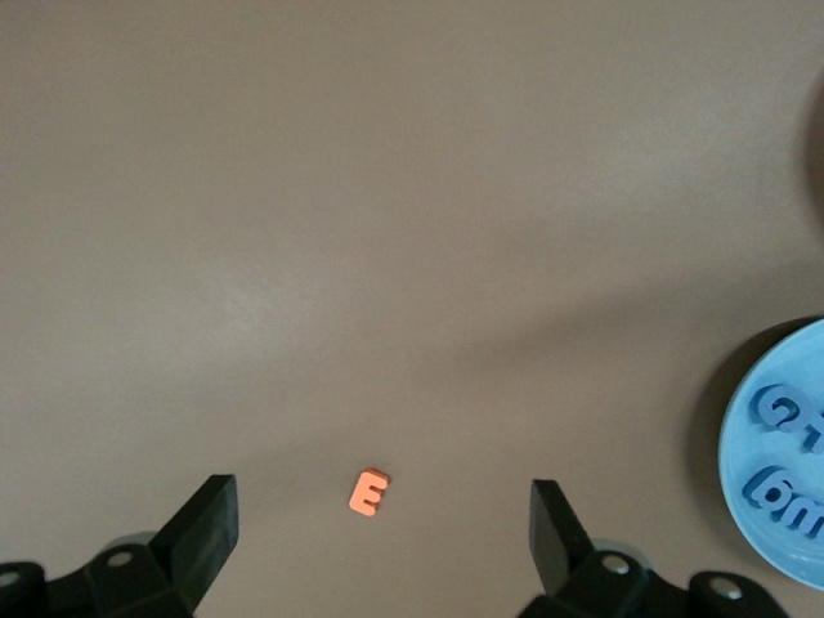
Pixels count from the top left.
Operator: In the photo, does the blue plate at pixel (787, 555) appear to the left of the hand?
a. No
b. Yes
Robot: a.
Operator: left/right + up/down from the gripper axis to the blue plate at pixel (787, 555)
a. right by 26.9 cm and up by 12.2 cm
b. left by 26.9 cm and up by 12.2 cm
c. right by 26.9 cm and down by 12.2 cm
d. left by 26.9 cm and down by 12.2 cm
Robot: c.
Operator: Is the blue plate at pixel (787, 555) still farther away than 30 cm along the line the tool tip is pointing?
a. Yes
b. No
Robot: b.
